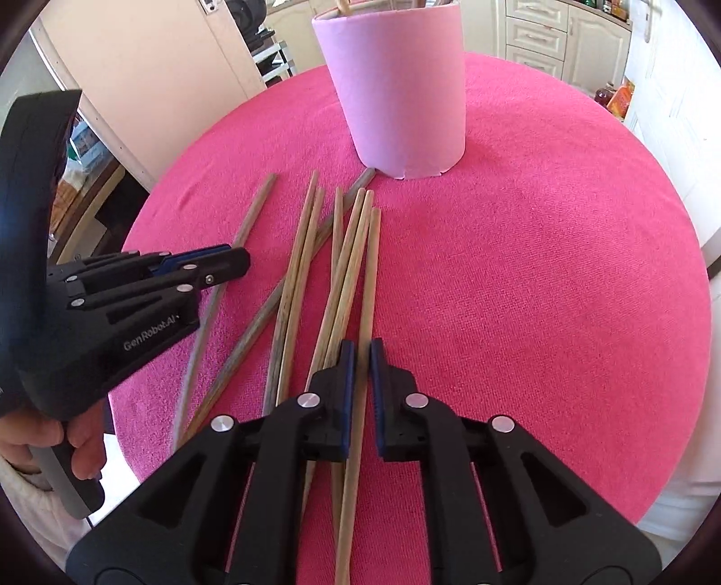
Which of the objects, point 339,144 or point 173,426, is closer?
point 173,426

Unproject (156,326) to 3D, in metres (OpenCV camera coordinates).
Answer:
(-0.069, 0.016, 0.074)

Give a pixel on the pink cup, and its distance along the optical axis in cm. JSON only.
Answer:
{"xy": [397, 90], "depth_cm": 11.6}

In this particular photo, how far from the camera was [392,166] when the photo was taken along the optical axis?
166 millimetres

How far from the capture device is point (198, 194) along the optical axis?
221 millimetres

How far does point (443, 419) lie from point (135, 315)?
101 millimetres

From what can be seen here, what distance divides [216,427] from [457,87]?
183 mm

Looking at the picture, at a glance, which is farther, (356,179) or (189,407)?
(356,179)

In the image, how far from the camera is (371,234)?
0.152m

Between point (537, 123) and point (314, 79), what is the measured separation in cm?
27.0

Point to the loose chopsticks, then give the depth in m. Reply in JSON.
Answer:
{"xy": [343, 270], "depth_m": 0.140}

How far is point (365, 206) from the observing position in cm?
15.7

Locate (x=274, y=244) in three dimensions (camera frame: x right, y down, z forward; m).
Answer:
(-0.056, -0.021, 0.169)

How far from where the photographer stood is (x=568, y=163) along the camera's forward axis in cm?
15.0

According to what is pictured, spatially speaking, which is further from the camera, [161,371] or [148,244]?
[148,244]

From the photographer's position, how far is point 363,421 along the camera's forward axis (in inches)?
4.34

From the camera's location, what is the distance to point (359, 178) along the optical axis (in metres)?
0.173

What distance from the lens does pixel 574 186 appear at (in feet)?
0.461

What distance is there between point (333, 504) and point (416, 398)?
73 millimetres
